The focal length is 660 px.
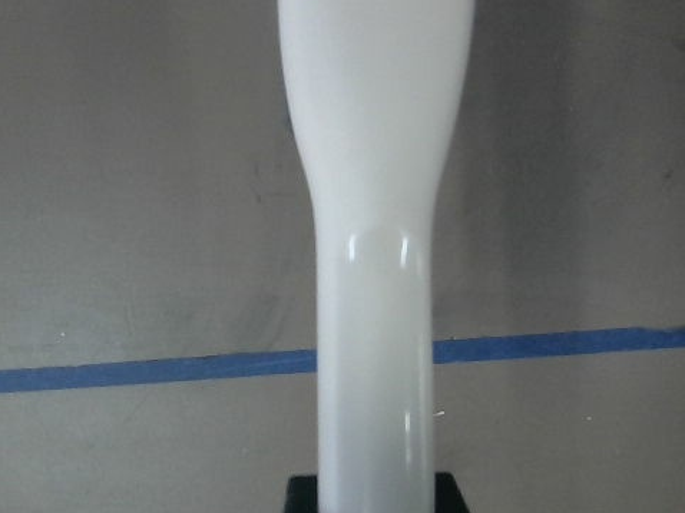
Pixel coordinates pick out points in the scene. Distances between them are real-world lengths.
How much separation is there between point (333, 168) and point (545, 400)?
0.188m

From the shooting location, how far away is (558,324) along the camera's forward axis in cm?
27.5

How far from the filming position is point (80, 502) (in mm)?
283

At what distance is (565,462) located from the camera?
0.939ft

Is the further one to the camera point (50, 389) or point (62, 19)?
point (50, 389)

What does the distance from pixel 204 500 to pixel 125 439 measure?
0.043 meters

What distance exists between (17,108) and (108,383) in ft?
0.377

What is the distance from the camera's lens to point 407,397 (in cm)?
13.1

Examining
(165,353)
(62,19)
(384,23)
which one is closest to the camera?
(384,23)

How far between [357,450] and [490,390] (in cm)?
16.2

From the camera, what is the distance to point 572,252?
26.9 centimetres

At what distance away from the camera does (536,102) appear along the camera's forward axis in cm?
25.8

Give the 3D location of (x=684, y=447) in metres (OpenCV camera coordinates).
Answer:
(0.147, 0.083, 0.287)

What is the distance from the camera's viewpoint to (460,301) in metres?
0.271

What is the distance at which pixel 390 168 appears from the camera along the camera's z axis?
132 millimetres

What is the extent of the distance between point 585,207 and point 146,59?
18.0 cm

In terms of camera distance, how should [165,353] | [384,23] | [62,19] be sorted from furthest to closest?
[165,353] → [62,19] → [384,23]

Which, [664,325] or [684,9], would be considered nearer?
[684,9]

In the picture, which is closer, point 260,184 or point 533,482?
point 260,184

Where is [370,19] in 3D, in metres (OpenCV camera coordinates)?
(0.005, -0.046, 0.129)

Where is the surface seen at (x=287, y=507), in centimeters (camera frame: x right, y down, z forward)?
(-1.2, 5.4, 14.0)

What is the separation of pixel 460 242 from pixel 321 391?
14.5 cm

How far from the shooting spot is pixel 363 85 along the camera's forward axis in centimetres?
13.0
